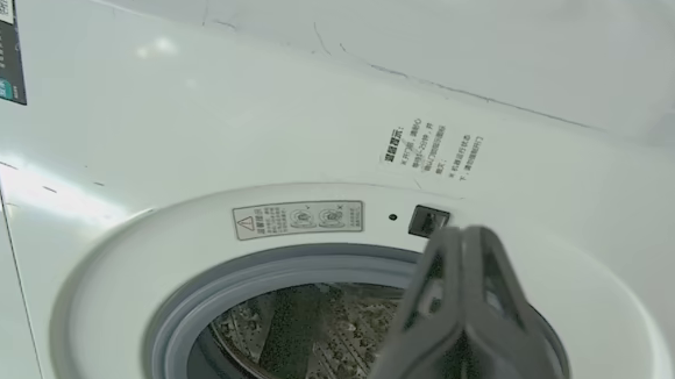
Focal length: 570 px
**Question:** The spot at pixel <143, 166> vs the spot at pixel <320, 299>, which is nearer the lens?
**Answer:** The spot at pixel <143, 166>.

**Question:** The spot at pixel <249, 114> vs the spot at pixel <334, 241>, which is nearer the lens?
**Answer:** The spot at pixel <249, 114>.

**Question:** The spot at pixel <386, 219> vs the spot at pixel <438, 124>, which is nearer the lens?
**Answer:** The spot at pixel <438, 124>.

